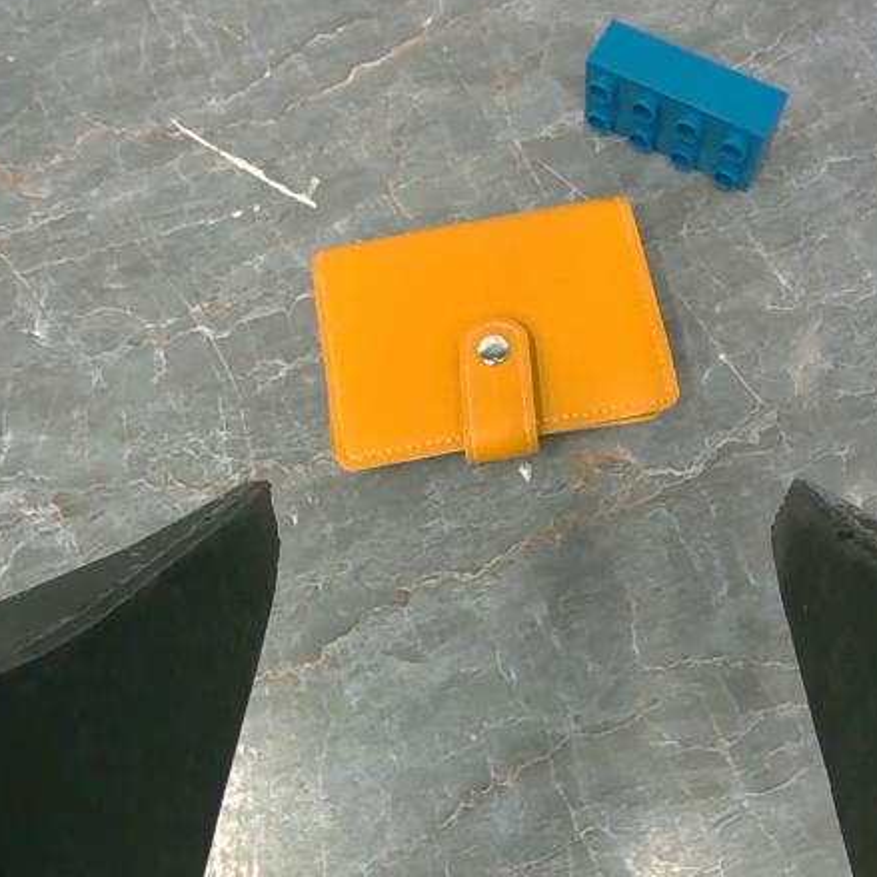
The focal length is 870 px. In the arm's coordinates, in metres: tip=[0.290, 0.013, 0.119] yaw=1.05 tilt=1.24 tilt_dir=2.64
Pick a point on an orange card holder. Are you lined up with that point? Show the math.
Orange card holder: at (492, 332)
Spot straight below the gripper: (547, 589)
Offset right in the image ≈ -0.016 m
Offset up in the image ≈ 0.074 m
Image right, in the arm's axes = (cos(yaw), sin(yaw)) = (cos(1.05), sin(1.05)) = (0.498, 0.867)
Image up, in the arm's axes = (-sin(yaw), cos(yaw)) = (-0.867, 0.498)
Move = offset right × image right + offset up × image up = -0.016 × (0.498, 0.867) + 0.074 × (-0.867, 0.498) = (-0.072, 0.023) m
Goal = tip + move = (0.290, 0.013) + (-0.072, 0.023) = (0.218, 0.036) m
Distance to move = √((-0.072)² + 0.023²) = 0.076 m
Lined up (within 0.02 m)? 0.076 ≥ 0.02, so no
